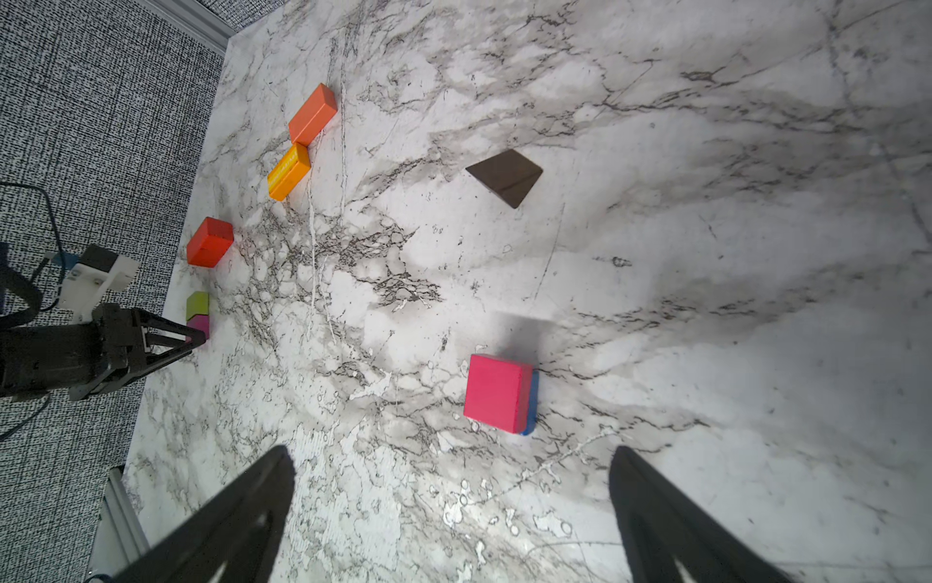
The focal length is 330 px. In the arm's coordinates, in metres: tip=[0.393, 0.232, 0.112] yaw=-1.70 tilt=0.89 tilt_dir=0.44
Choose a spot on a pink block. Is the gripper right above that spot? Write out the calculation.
Pink block: at (496, 391)
Going straight down, the gripper lands at: (550, 420)
Gap right in the picture: about -0.016 m
Gap up in the picture: about 0.015 m
Picture right, in the arm's axes = (cos(yaw), sin(yaw)) = (cos(-1.70), sin(-1.70)) = (-0.129, -0.992)
Picture up, in the arm's axes = (-sin(yaw), cos(yaw)) = (0.992, -0.129)
Move = gap right * picture right + gap up * picture up = -0.016 * (-0.129, -0.992) + 0.015 * (0.992, -0.129) = (0.017, 0.014) m
Target = tip + move = (0.393, 0.232) + (0.017, 0.014) = (0.410, 0.246) m
Distance to move = sqrt(0.017^2 + 0.014^2) = 0.022 m
Lined up (within 0.02 m)? 0.022 >= 0.02, so no
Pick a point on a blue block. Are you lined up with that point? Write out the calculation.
Blue block: at (533, 403)
Going straight down, the gripper lands at: (550, 420)
Gap right in the picture: about -0.007 m
Gap up in the picture: about 0.008 m
Picture right, in the arm's axes = (cos(yaw), sin(yaw)) = (cos(-1.70), sin(-1.70)) = (-0.129, -0.992)
Picture up, in the arm's axes = (-sin(yaw), cos(yaw)) = (0.992, -0.129)
Move = gap right * picture right + gap up * picture up = -0.007 * (-0.129, -0.992) + 0.008 * (0.992, -0.129) = (0.009, 0.006) m
Target = tip + move = (0.393, 0.232) + (0.009, 0.006) = (0.402, 0.238) m
Distance to move = sqrt(0.009^2 + 0.006^2) = 0.011 m
Lined up (within 0.02 m)? 0.011 < 0.02, so yes
